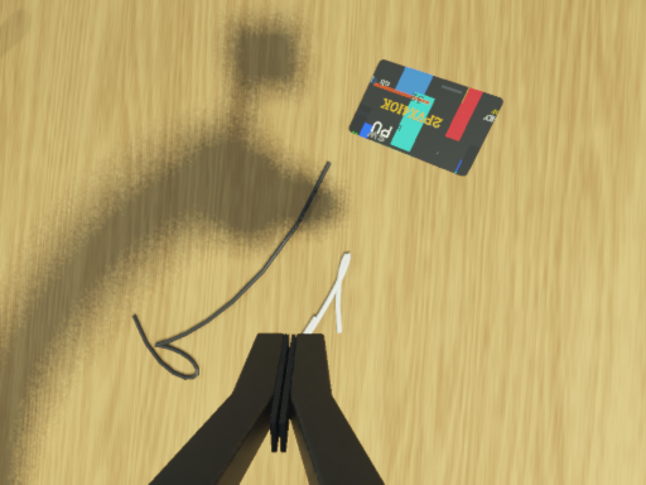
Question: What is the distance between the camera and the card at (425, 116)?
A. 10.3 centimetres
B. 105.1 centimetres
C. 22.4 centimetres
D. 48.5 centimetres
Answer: C

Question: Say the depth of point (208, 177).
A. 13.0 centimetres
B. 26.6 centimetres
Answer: B

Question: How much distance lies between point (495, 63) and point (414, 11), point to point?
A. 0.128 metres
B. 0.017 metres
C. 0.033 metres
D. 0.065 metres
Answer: D

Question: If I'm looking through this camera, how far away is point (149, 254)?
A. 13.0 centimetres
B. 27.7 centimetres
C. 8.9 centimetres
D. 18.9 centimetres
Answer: B

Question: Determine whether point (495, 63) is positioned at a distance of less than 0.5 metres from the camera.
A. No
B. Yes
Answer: B

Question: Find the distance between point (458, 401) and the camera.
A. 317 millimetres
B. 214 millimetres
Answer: B

